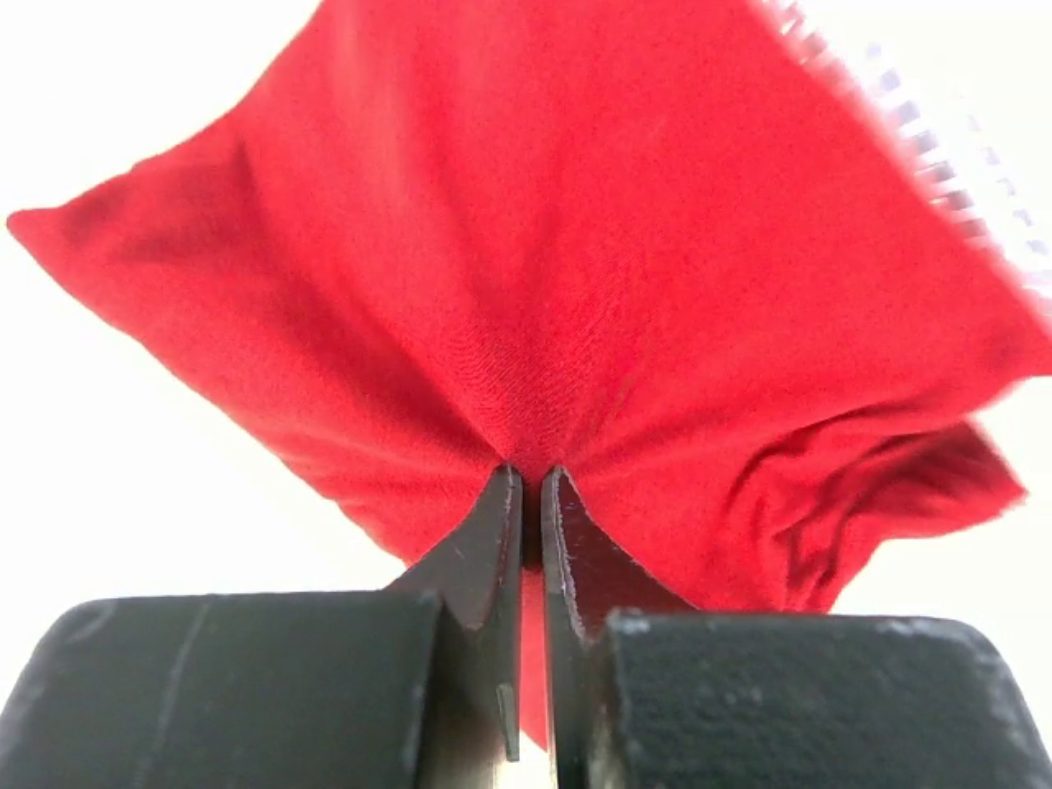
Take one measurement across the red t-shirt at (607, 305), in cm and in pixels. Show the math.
True size ≈ 24.6 cm
Endpoints: (288, 47), (895, 538)
Size in pixels = √((895 - 288)² + (538 - 47)²) = 781 px
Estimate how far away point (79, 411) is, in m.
0.236
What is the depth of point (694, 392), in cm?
18.2
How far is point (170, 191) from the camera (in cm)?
17.1
